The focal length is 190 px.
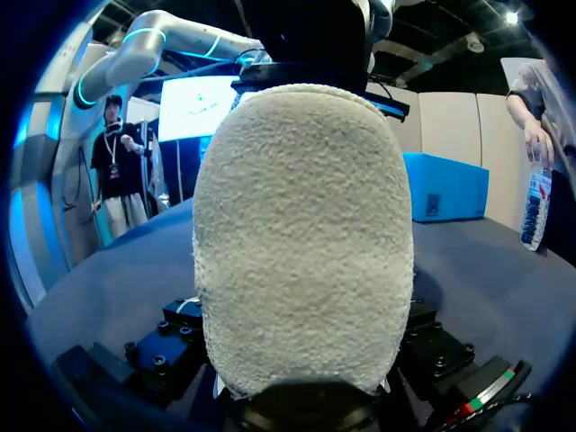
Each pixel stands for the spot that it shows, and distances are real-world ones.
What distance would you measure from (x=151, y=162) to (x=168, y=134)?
0.95 meters

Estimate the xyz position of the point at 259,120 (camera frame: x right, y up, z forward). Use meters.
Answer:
(-0.013, 0.033, 0.054)

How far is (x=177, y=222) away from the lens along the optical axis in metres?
0.36

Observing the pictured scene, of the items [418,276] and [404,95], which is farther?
[404,95]

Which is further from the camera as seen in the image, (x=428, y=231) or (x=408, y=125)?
(x=408, y=125)

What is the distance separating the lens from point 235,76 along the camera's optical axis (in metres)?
1.41

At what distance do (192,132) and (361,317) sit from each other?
192.9cm

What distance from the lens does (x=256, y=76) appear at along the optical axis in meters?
0.10

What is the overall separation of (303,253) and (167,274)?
20.9cm

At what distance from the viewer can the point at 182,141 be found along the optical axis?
64.89 inches

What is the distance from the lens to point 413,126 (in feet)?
5.88

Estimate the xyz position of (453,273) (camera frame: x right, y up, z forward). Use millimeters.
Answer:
(180, -61, 164)

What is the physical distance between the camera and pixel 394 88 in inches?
65.40

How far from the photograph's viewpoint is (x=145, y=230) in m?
0.31

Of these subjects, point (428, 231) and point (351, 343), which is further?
point (428, 231)

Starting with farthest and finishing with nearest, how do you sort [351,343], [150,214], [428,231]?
[150,214], [428,231], [351,343]

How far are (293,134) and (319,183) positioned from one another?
0.02m

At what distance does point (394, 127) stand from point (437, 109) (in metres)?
0.65

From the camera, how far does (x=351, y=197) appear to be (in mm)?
53

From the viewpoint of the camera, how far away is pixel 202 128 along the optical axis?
1.46 meters

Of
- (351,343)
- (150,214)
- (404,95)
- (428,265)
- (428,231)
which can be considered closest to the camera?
(351,343)

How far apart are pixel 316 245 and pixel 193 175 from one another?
226.5 cm

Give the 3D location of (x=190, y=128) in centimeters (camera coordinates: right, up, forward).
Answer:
(-103.5, 87.6, 140.2)
